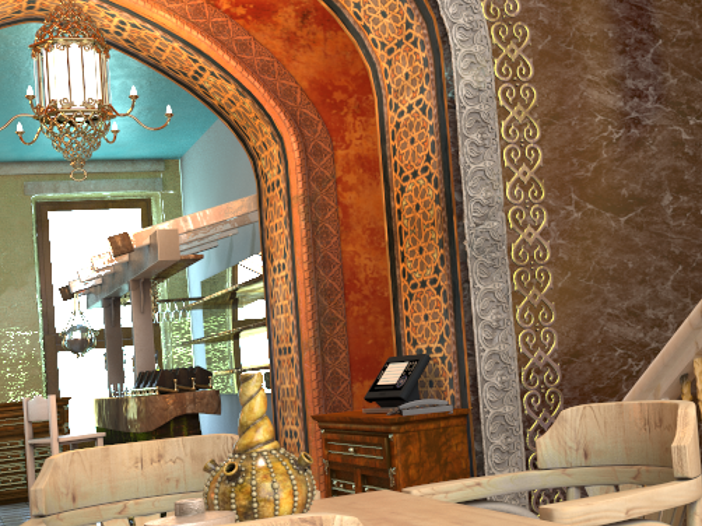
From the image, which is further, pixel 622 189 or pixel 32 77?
pixel 32 77

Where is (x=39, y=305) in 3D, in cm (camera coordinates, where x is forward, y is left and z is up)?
(1652, 408, -58)

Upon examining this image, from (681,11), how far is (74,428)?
458 inches

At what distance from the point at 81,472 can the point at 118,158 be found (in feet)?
44.9

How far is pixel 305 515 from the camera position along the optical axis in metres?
1.39

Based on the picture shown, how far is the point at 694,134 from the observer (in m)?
6.96

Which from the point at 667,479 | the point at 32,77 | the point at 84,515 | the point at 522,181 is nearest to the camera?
the point at 667,479

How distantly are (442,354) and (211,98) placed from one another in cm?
442

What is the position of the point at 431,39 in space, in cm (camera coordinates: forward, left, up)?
(663, -43, 123)

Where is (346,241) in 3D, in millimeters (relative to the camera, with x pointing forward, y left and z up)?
(9607, 24, 170)

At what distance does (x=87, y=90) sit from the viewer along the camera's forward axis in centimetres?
802

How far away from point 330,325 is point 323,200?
0.99m

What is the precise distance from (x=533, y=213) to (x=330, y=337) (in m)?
3.23

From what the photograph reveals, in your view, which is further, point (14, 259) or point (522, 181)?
point (14, 259)

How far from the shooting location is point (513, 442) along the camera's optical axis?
20.7 ft

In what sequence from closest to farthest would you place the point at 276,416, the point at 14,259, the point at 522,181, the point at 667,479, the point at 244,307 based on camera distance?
the point at 667,479, the point at 522,181, the point at 276,416, the point at 244,307, the point at 14,259

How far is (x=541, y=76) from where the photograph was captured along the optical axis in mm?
6686

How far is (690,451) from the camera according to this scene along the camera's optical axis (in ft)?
8.51

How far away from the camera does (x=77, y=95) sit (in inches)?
315

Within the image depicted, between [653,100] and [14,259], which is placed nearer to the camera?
[653,100]

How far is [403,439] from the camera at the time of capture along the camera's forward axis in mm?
6306

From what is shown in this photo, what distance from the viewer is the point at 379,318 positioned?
9.63 metres

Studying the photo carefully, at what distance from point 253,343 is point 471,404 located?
23.5 feet
